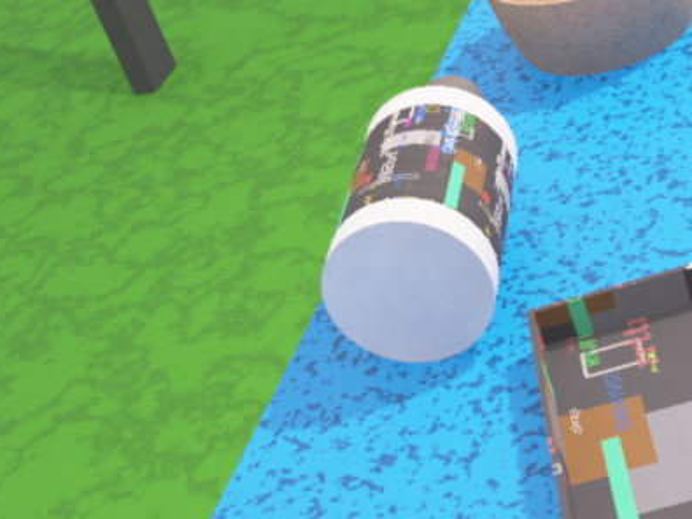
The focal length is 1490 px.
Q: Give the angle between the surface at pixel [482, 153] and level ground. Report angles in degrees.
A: 59 deg
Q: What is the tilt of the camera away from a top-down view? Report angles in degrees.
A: 60 deg
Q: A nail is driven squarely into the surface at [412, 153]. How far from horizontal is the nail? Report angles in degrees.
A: 80 deg
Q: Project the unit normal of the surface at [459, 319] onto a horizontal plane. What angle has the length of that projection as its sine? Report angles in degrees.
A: 90 deg
